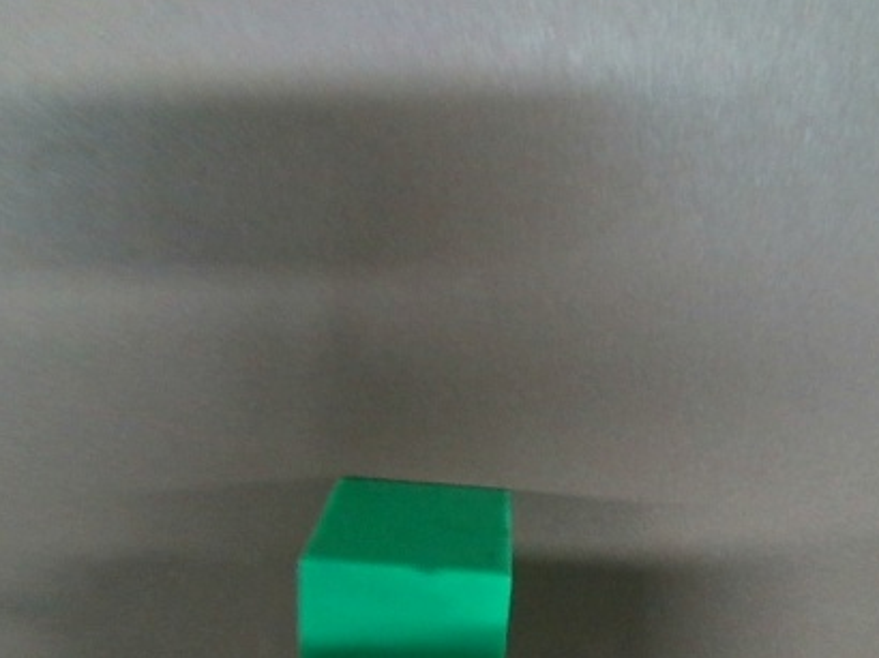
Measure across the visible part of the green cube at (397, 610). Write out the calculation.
Actual span ≈ 3.6 cm
Endpoints: (300, 603), (509, 620)
Apparent span = √((509 - 300)² + (620 - 603)²) = 210 px
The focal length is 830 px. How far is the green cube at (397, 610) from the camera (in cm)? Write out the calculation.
Depth = focal length × actual span / apparent span = 830 × 3.6 / 210 = 14.2 cm
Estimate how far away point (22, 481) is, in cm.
16.8
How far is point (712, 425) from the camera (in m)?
0.158
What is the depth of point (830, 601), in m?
0.168
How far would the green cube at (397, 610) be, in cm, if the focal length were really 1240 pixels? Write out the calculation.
Depth = focal length × actual span / apparent span = 1240 × 3.6 / 210 = 21.3 cm
